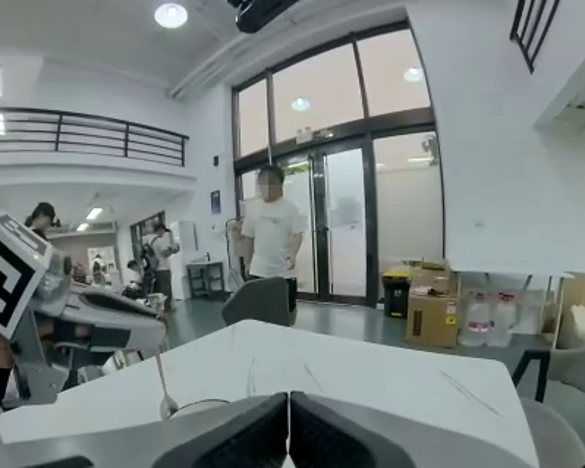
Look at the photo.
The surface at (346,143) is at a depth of 125.7 in.
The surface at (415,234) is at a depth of 106.2 in.
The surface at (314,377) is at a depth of 13.3 in.
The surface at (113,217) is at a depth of 217.8 in.
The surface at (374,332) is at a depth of 85.2 in.
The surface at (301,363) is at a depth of 15.5 in.
